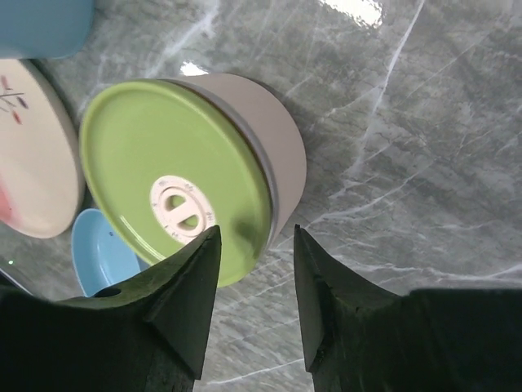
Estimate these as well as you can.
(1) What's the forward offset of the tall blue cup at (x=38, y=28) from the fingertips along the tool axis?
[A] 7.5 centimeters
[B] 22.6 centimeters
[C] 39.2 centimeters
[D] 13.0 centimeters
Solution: D
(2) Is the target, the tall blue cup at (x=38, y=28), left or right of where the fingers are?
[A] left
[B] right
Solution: A
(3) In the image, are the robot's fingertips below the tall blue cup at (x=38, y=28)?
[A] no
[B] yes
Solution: B
